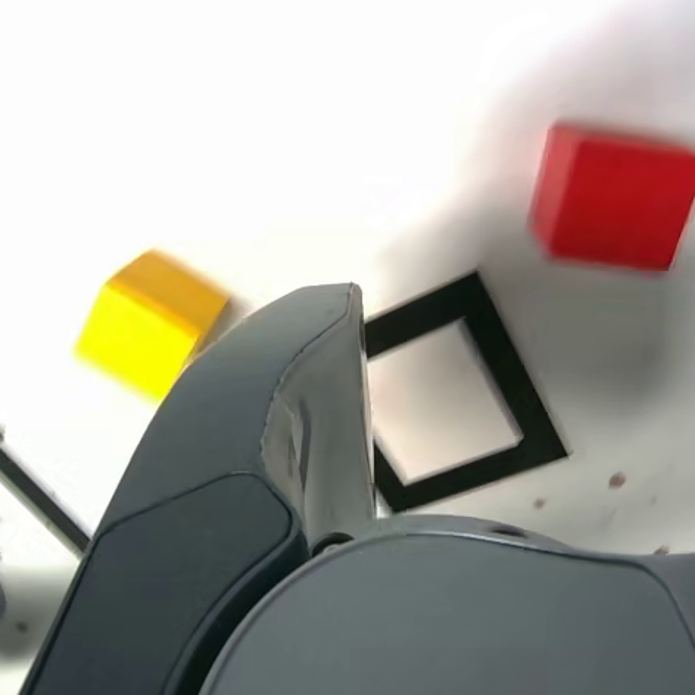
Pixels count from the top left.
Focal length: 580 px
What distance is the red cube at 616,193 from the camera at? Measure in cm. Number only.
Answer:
17.8
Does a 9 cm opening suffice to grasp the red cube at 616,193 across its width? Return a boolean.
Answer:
true
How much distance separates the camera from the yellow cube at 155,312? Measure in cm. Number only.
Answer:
21.5
